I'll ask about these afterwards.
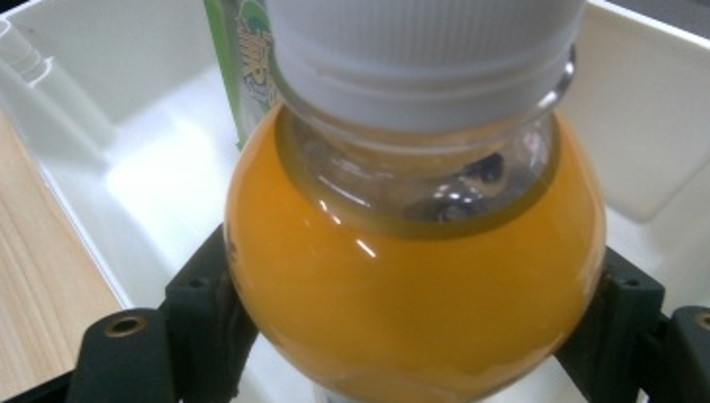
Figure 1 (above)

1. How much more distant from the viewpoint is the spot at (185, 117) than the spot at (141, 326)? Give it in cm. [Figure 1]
20.2 centimeters
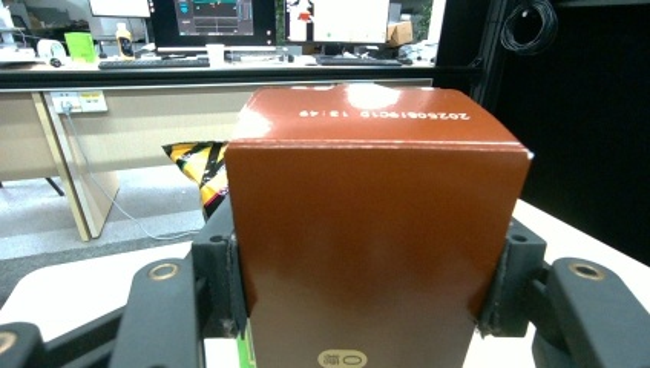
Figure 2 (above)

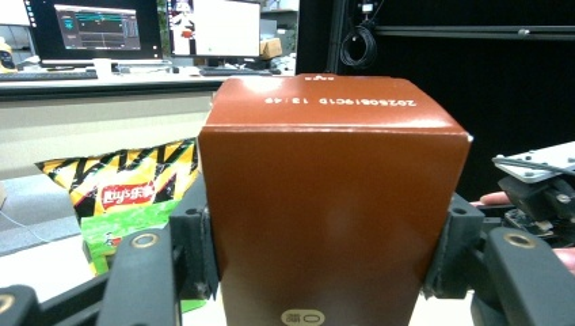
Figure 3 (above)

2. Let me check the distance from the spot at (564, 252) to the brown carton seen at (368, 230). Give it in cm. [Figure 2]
55.5 centimeters
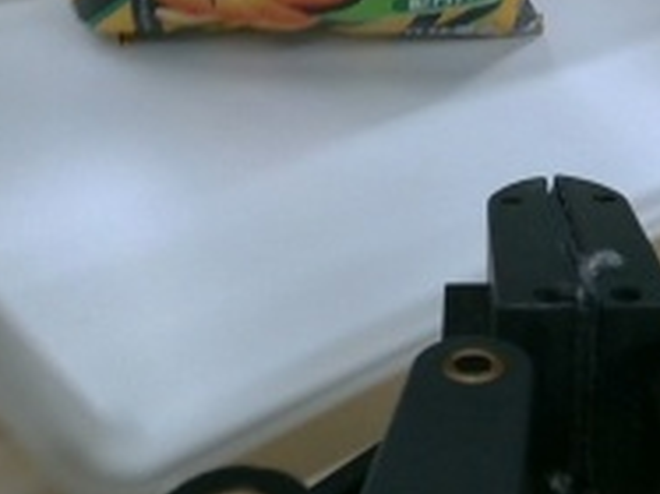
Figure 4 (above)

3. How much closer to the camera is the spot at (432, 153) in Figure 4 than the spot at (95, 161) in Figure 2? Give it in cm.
116.3 centimeters
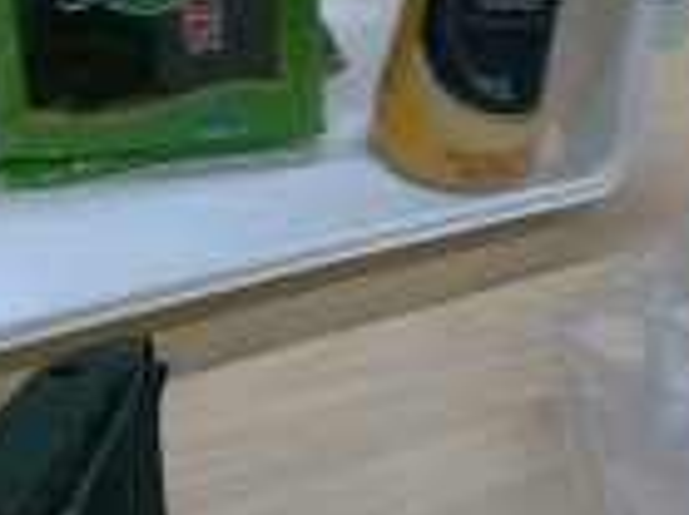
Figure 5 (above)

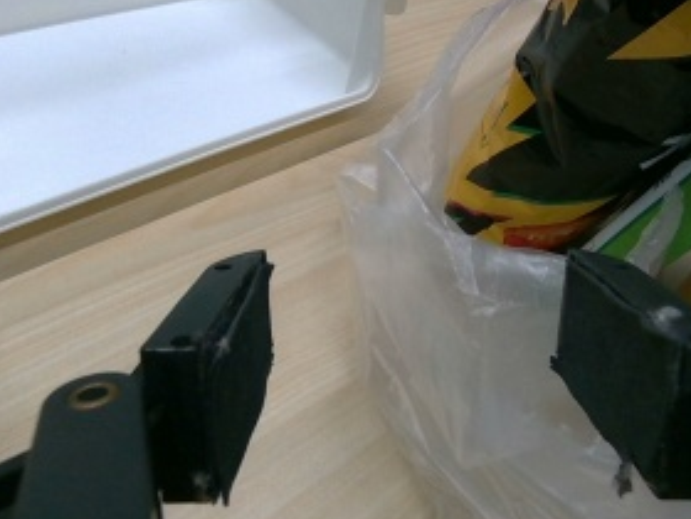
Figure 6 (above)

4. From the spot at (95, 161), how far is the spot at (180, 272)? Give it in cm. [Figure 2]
163.0 centimeters
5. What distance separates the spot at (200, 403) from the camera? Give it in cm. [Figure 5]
28.0 centimeters
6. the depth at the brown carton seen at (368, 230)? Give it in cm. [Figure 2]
6.9 centimeters
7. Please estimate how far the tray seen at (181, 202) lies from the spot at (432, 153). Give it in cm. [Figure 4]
7.4 centimeters
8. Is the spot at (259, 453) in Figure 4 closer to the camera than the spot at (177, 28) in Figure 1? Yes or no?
yes
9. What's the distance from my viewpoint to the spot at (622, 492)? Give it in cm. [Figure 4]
7.8 centimeters
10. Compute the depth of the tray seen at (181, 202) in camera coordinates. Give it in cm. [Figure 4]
22.6 centimeters
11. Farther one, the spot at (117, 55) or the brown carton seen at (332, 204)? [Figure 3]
the spot at (117, 55)
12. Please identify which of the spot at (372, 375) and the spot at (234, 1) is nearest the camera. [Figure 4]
the spot at (372, 375)
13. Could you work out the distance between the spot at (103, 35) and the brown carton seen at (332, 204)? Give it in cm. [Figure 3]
198.9 centimeters
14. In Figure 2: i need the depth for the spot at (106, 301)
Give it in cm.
37.9 centimeters
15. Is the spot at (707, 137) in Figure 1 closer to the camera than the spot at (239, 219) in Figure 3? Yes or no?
no
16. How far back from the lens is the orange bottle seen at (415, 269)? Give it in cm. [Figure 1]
5.9 centimeters
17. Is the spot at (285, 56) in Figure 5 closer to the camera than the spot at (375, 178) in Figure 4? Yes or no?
no
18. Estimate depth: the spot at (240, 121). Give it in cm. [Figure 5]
35.6 centimeters
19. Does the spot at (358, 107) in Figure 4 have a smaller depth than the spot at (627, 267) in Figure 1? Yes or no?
no
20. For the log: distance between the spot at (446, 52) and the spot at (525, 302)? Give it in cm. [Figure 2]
138.8 centimeters
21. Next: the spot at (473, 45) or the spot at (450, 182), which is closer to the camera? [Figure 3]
the spot at (450, 182)
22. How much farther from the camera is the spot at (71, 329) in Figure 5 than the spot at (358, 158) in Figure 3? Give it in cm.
20.4 centimeters
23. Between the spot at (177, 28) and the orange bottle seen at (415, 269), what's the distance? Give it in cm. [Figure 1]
25.8 centimeters
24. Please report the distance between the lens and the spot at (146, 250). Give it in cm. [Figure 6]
25.1 centimeters
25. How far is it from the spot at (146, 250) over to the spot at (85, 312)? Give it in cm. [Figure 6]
3.9 centimeters
